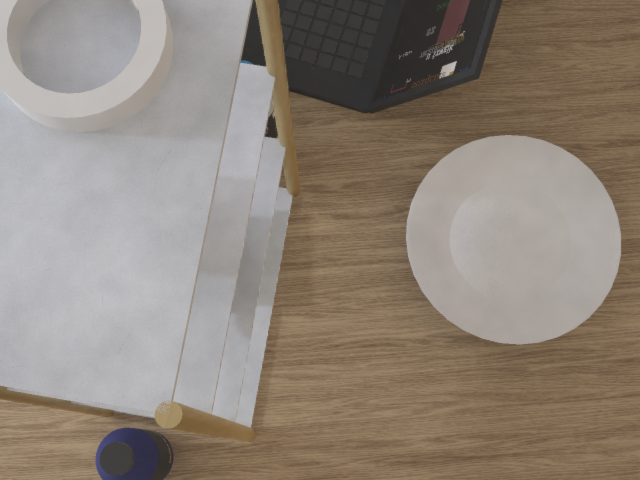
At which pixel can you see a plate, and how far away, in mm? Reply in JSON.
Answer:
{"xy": [513, 239], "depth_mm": 1071}

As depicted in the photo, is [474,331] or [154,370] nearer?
[154,370]

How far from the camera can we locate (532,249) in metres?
1.068

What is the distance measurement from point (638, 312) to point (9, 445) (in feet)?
2.299

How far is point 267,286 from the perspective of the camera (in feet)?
3.478

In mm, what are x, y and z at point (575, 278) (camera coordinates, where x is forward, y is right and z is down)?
(1055, 282, 42)

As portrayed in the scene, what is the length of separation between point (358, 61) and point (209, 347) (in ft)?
1.698

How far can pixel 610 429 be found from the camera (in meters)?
1.028

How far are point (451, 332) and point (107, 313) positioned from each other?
0.589 metres

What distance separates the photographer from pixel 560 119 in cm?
110.5

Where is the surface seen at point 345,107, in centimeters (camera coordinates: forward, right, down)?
(110.8, 3.0, -15.3)

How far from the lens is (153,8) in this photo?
54.2cm

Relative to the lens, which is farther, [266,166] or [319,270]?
[319,270]

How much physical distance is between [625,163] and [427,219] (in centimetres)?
24.0

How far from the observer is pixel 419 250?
3.458 ft

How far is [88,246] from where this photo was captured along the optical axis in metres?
0.537

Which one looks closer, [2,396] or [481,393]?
[2,396]

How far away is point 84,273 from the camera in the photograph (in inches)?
20.99
